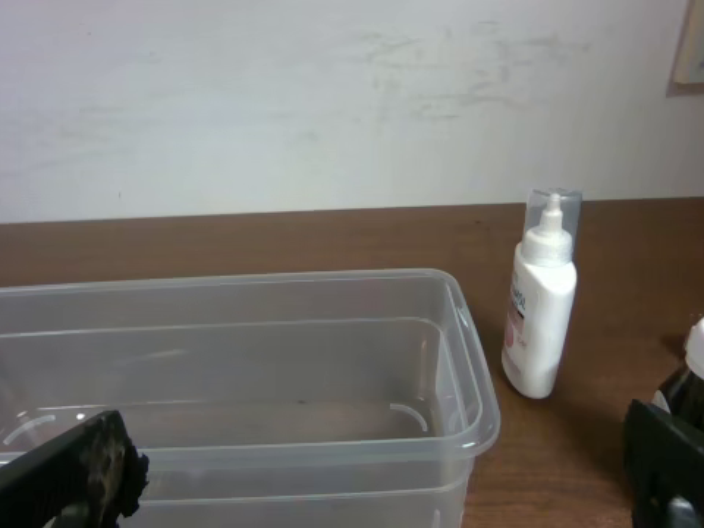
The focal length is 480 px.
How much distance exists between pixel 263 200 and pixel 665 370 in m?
0.48

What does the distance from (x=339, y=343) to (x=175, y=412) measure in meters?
0.13

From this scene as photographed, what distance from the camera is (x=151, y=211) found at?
2.143 feet

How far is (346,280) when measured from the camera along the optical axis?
0.937 feet

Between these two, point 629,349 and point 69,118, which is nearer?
point 629,349

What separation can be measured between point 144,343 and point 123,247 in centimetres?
30.9

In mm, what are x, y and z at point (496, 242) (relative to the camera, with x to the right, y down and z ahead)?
(160, -24, 527)

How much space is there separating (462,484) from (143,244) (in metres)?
0.50

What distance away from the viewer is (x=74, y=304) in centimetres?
29.6

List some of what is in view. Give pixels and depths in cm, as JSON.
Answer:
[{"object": "pump bottle", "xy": [541, 317], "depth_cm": 28.9}]

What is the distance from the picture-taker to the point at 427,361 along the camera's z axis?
30.5cm

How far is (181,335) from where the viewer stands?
30.7 cm

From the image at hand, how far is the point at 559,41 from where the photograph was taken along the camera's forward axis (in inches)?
20.37

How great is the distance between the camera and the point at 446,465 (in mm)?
184

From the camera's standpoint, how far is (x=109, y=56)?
1.824 feet

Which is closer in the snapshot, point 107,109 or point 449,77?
point 449,77

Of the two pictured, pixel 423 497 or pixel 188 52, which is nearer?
pixel 423 497

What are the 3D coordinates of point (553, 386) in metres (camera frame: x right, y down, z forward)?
(0.142, 0.086, 0.333)
